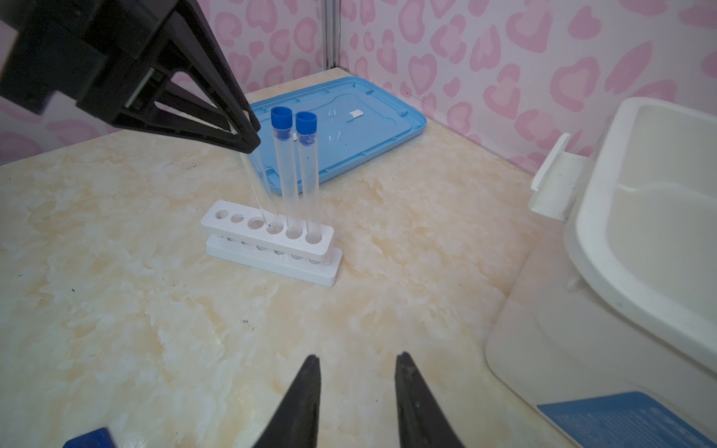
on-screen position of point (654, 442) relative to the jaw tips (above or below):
below
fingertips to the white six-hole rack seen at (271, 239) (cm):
18.7
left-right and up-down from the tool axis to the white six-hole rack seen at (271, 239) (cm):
8.4 left, 4.2 down
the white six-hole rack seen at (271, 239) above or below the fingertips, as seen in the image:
above
